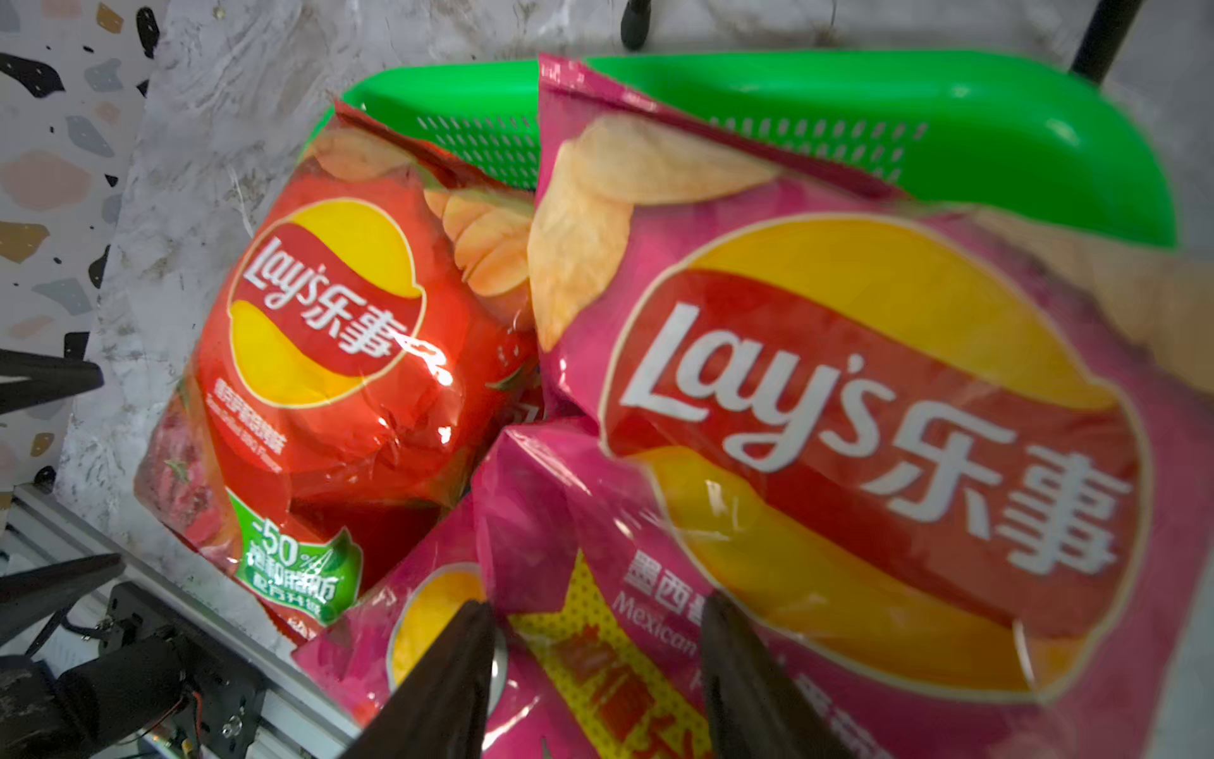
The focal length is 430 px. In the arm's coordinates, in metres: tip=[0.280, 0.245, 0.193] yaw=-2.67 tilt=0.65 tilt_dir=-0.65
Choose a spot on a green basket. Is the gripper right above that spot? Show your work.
Green basket: at (971, 128)
Spot straight below the gripper: (600, 620)
Offset right in the picture ≈ 0.114 m
Offset up in the picture ≈ 0.142 m
Picture right, in the arm's axes = (cos(yaw), sin(yaw)) = (cos(-2.67), sin(-2.67)) = (-0.891, -0.454)
Picture up, in the arm's axes = (-sin(yaw), cos(yaw)) = (0.454, -0.891)
Move = offset right · picture right + offset up · picture up = 0.114 · (-0.891, -0.454) + 0.142 · (0.454, -0.891) = (-0.037, -0.178) m
Target = tip + move = (0.280, 0.245) + (-0.037, -0.178) = (0.243, 0.067) m
Distance to move = √((-0.037)² + (-0.178)²) = 0.182 m
Lined up (within 0.02 m)? 0.182 ≥ 0.02, so no
